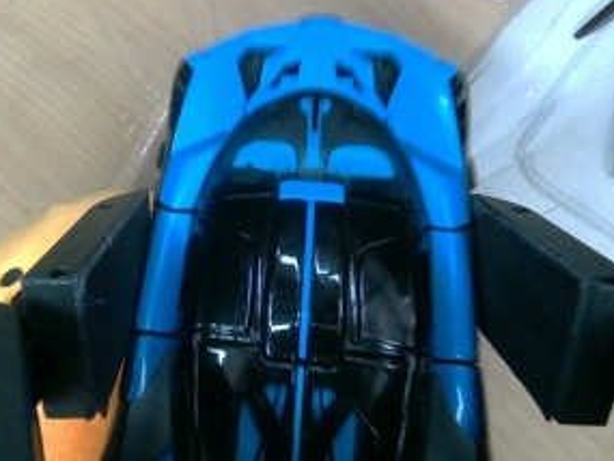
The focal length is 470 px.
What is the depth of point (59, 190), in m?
0.219
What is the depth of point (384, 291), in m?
0.082
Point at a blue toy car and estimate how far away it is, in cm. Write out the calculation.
Pixel: (304, 360)
Opposite edges: (151, 238), (466, 238)
Span in the image = 466 − 151 = 315 px
Real span ≈ 5.7 cm
Depth = focal length × real span ÷ span in the image = 470 × 5.7 ÷ 315 = 8.5 cm
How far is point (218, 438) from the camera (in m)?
0.077
